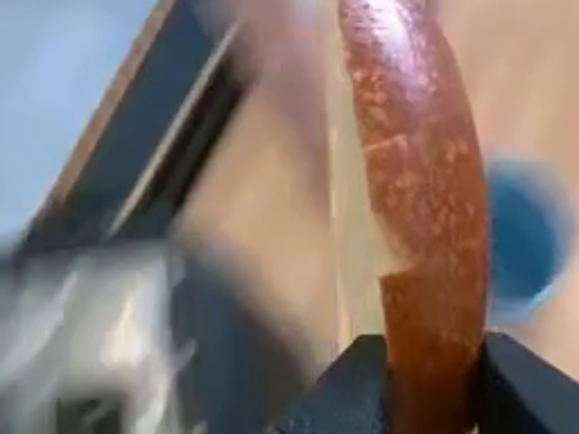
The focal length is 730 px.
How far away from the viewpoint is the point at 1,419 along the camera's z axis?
0.244 m

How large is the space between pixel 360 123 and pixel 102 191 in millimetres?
397

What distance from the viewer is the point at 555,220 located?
33.9cm

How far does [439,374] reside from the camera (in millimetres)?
93

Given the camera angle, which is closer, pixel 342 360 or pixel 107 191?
pixel 342 360

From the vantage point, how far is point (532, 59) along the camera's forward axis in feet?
1.514

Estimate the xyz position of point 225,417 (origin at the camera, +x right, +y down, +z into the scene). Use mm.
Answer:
(-20, 65, 240)

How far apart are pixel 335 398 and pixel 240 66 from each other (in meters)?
0.433

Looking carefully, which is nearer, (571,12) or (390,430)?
(390,430)

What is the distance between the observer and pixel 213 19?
514 millimetres

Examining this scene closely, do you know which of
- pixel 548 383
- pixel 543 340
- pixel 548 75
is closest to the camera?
pixel 548 383

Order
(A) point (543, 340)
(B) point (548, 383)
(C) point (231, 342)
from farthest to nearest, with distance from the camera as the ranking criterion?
1. (A) point (543, 340)
2. (C) point (231, 342)
3. (B) point (548, 383)

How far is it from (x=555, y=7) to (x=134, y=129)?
28.8 cm

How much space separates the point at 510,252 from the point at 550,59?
16.1 centimetres

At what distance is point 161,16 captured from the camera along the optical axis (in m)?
0.526

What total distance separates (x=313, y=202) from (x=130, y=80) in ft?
0.514

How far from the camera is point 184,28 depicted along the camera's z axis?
51.4cm

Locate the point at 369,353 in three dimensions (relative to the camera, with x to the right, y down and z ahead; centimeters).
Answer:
(1.1, 1.8, 9.6)

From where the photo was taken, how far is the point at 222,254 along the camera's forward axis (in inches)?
17.83

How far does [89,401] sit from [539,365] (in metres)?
0.183

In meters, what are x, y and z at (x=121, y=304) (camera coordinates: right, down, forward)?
(-0.056, 0.030, 0.253)

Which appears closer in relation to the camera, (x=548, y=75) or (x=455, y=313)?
(x=455, y=313)

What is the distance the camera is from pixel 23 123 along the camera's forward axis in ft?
5.449
